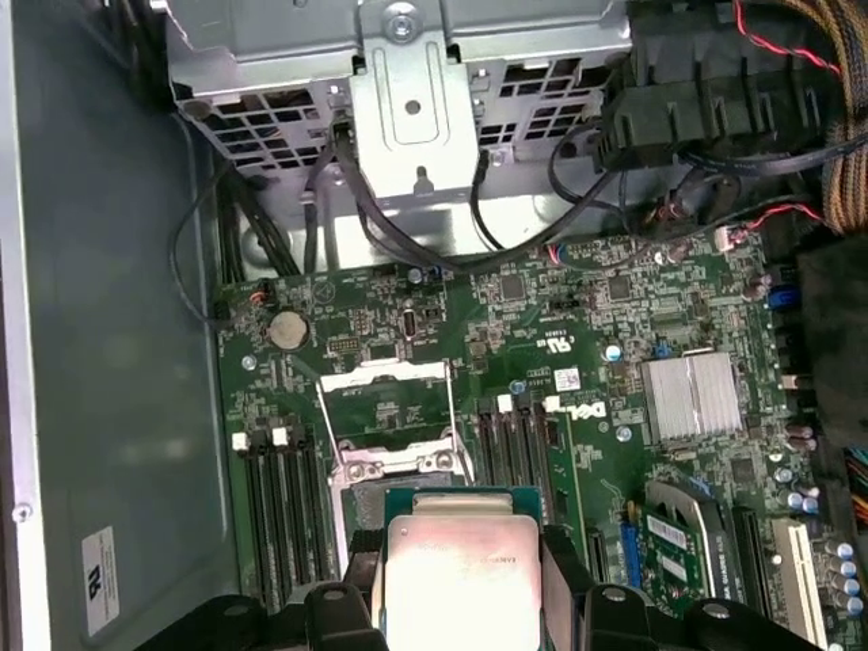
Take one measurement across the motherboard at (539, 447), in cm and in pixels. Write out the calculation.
Physical size ~ 30.0 cm
Endpoints: (232, 453), (808, 442)
Size in pixels = sqrt((808 - 232)**2 + (453 - 442)**2) = 576 px
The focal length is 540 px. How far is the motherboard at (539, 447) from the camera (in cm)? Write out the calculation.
Distance from the camera = focal length * physical size / size in pixels = 540 * 30.0 / 576 = 28.1 cm
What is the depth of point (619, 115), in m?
0.224
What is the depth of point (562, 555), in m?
0.131
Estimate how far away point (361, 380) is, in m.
0.287
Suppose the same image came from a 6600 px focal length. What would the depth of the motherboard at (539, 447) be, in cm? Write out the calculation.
Distance from the camera = focal length * physical size / size in pixels = 6600 * 30.0 / 576 = 343.8 cm
